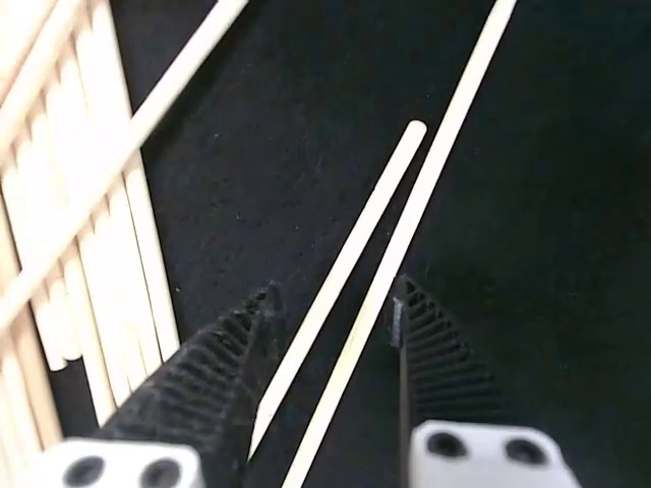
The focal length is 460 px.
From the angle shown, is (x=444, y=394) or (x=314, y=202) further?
(x=314, y=202)

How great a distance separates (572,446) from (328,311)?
0.10 metres

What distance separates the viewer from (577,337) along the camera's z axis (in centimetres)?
15.3

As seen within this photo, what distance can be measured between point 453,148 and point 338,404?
0.295 ft

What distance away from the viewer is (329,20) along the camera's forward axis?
0.14m

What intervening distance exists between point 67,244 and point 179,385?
71mm

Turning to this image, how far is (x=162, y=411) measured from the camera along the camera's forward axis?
87 millimetres

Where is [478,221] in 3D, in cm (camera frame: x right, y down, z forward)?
(5.0, -0.5, 14.6)

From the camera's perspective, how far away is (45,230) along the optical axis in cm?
13.8

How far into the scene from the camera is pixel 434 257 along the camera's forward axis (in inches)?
5.80

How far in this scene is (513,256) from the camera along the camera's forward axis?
0.15m

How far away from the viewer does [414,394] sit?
0.296 ft

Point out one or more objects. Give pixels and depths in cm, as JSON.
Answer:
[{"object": "black cloth", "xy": [569, 203], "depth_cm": 14.6}]

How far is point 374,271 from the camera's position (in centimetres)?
14.7

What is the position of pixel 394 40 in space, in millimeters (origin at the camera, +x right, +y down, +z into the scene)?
(22, -58, 137)

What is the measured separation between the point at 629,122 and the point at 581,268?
1.88 inches

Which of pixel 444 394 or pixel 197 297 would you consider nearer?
pixel 444 394
